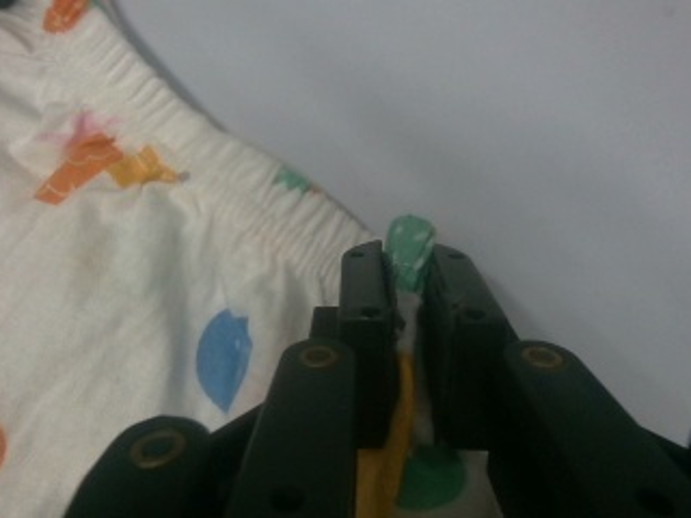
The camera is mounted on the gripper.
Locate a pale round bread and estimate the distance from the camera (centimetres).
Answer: not visible
Locate the garment and estimate the distance from the camera (centimetres).
Answer: <61, 281>, 9.8 cm
